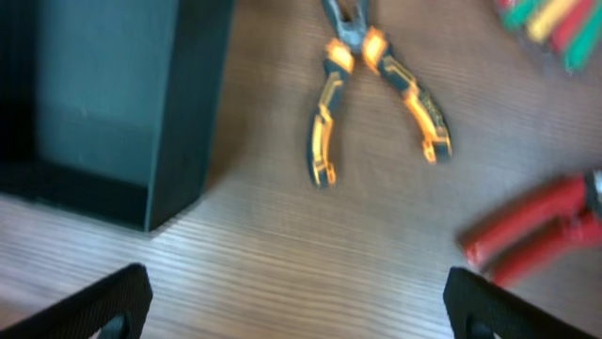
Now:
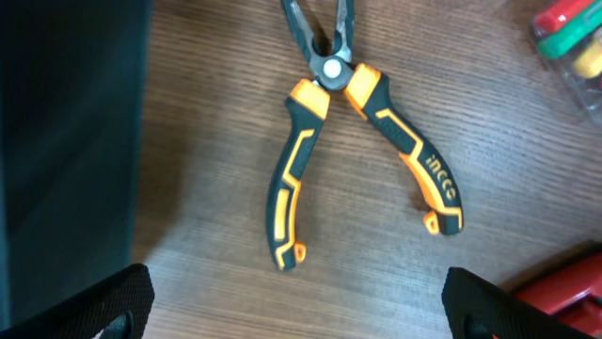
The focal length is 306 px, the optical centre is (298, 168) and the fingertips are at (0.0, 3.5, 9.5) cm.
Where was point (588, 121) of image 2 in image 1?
[545, 77]
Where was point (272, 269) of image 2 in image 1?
[310, 195]
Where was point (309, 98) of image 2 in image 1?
[338, 55]
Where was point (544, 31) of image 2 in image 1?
[502, 10]
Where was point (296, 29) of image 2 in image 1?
[327, 5]
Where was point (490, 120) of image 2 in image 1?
[472, 78]
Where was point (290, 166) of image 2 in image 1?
[325, 102]
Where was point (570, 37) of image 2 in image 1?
[518, 13]
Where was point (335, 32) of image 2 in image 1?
[354, 7]
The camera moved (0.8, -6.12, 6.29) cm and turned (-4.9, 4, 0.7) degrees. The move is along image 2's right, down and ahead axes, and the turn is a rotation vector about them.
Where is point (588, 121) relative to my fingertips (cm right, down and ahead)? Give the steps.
Match in image 1: (545, 77)
Lens distortion: small
Without the rotation = (545, 77) rotated by (4.9, -4, -0.7) degrees = (517, 50)
Disparity in x = 517 - 588 = -71 px
Pixels from centre = 517 - 298 = 219 px
Depth = (focal length × move right - pixels from centre × move ahead) / disparity = (306 × 0.8 - 219 × 6.29) / (-71) = (244.8 - 1377.51) / (-71) = -1132.71 / (-71) = 16.0 cm
Right of the camera = (x - centre x) × depth / focal length = (588 - 298) × 16.0 / 306 = 15.2 cm
Down from the camera = (y - centre y) × depth / focal length = (121 - 168) × 16.0 / 306 = -2.5 cm
From the fingertips = (right, down, depth) - fingertips = (15.2, -2.5, 16.0) - (0.0, 3.5, 9.5) = (15.2, -6.0, 6.5) cm
Between the fingers? no
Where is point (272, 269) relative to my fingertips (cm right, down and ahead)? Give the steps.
Match in image 1: (310, 195)
Lens distortion: small
Without the rotation = (310, 195) rotated by (4.9, -4, -0.7) degrees = (289, 169)
Disparity in y = 169 - 269 = -100 px
Pixels from centre = 169 - 168 = 1 px
Depth = (focal length × move down - pixels from centre × move ahead) / disparity = (306 × (-6.12) - 1 × 6.29) / (-100) = (-1872.72 - 6.29) / (-100) = -1879.01 / (-100) = 18.8 cm
Right of the camera = (x - centre x) × depth / focal length = (272 - 298) × 18.8 / 306 = -1.6 cm
Down from the camera = (y - centre y) × depth / focal length = (269 - 168) × 18.8 / 306 = 6.2 cm
From the fingertips = (right, down, depth) - fingertips = (-1.6, 6.2, 18.8) - (0.0, 3.5, 9.5) = (-1.6, 2.7, 9.3) cm
Between the fingers? no
